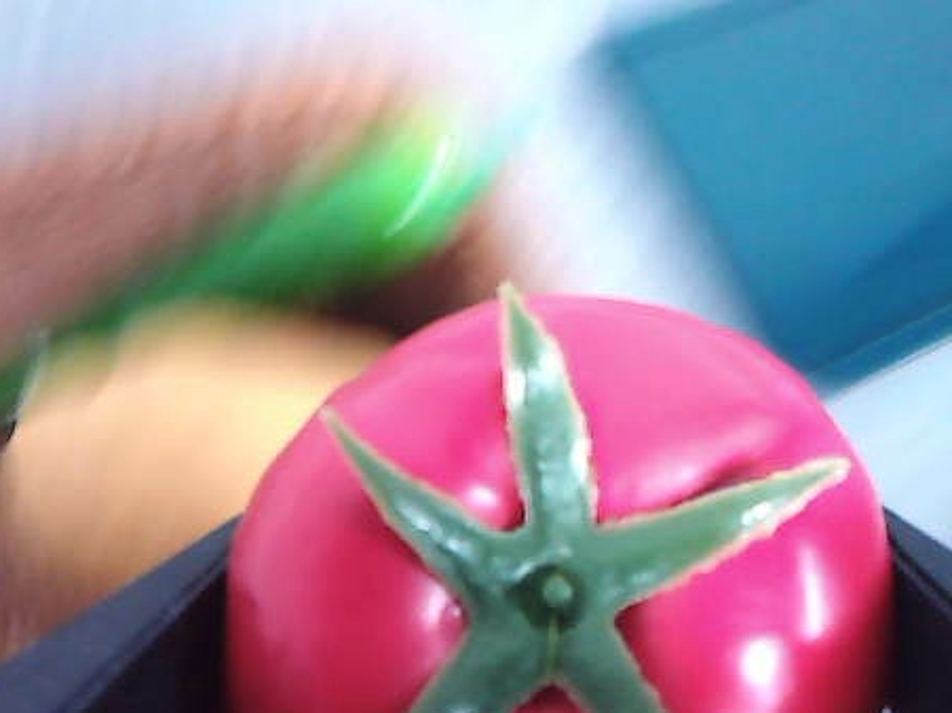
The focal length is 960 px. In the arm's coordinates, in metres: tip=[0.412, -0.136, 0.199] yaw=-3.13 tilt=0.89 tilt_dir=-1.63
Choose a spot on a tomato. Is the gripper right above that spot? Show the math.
Tomato: pixel (558, 570)
Where the gripper would land: (570, 535)
Offset right in the image: about -0.003 m
Offset up in the image: about -0.011 m
Image right, in the arm's axes = (cos(yaw), sin(yaw)) = (cos(-3.13), sin(-3.13)) = (-1.000, -0.012)
Image up, in the arm's axes = (-sin(yaw), cos(yaw)) = (0.012, -1.000)
Move = offset right * image right + offset up * image up = -0.003 * (-1.000, -0.012) + (-0.011) * (0.012, -1.000) = (0.003, 0.011) m
Goal = tip + move = (0.412, -0.136) + (0.003, 0.011) = (0.415, -0.125) m
Length of the move = sqrt(0.003^2 + 0.011^2) = 0.011 m
Lined up (within 0.02 m)? 0.011 < 0.02, so yes
